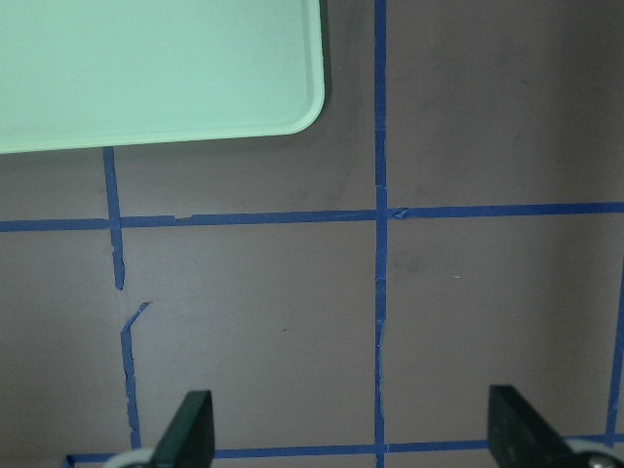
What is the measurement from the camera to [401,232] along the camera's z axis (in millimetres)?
423

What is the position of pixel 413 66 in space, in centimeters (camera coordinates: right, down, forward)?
(8.8, -14.8, 39.6)

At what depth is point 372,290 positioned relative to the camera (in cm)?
43.2

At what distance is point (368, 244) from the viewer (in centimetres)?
42.4

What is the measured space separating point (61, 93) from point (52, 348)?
0.239 m

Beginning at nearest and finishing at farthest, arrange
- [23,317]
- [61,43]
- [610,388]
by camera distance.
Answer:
[61,43], [23,317], [610,388]

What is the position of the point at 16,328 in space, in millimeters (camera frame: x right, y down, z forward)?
(-283, 88, 429)

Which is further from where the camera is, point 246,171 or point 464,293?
point 464,293

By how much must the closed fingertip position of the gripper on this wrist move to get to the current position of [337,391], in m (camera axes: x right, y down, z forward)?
(0.012, 0.097, 0.289)

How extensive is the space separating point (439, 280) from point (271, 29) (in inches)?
10.71

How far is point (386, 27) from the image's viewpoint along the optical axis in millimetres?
390

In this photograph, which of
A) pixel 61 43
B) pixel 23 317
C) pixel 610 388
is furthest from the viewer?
pixel 610 388

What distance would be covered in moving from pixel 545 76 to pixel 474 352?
265 millimetres

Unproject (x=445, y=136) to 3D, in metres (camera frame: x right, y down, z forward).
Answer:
(0.119, -0.090, 0.408)

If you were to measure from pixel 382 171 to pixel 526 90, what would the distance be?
0.145 m

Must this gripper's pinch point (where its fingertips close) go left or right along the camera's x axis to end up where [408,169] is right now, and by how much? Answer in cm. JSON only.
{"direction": "right", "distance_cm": 7.4}

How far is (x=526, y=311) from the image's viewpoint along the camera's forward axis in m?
0.440

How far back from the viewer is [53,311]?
42.7 cm

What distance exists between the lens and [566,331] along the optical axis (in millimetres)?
445

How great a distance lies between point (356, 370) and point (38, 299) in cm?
31.1

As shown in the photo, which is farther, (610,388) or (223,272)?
(610,388)

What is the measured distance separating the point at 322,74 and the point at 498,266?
242 mm

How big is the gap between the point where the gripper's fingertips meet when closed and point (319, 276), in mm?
268

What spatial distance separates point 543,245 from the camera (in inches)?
16.86

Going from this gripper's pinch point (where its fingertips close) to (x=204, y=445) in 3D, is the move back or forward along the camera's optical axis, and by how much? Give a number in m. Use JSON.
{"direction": "back", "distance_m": 0.026}

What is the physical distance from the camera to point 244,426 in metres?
0.454
